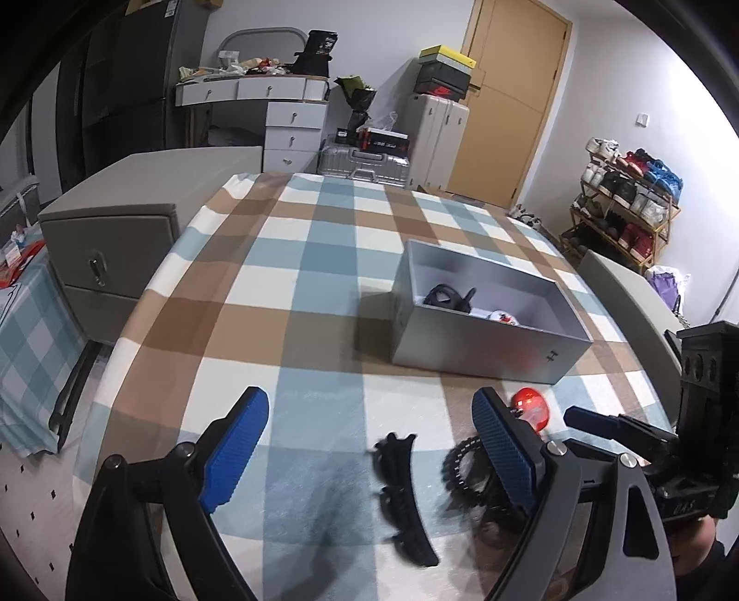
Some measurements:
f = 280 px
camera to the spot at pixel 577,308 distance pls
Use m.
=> About 0.373 metres from the camera.
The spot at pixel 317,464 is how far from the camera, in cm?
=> Its depth is about 15.6 centimetres.
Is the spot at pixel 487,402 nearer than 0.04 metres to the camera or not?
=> no
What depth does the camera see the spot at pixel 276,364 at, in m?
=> Roughly 0.203 metres.
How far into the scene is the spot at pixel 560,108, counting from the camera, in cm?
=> Estimated at 151.2 centimetres.
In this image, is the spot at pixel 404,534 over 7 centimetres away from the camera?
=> yes
